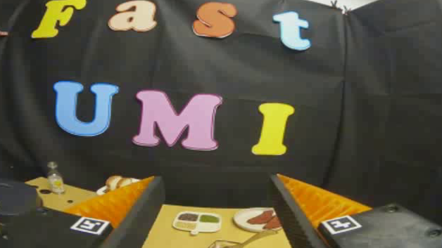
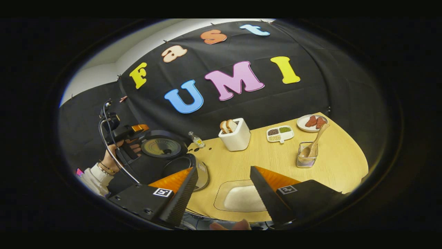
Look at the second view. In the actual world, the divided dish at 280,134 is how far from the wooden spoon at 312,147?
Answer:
It comes to 322 mm.
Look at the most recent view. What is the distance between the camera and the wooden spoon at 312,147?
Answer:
It's roughly 285 mm from the lens.
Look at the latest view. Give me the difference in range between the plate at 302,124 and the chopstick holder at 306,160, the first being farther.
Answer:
About 251 mm.
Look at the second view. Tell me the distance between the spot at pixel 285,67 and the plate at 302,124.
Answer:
Around 486 mm.
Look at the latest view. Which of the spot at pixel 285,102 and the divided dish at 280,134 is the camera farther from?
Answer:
The more distant is the spot at pixel 285,102.
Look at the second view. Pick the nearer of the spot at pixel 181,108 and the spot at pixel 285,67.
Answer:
The spot at pixel 285,67 is closest.
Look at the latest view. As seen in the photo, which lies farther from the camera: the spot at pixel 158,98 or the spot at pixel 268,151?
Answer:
The spot at pixel 158,98 is farther.
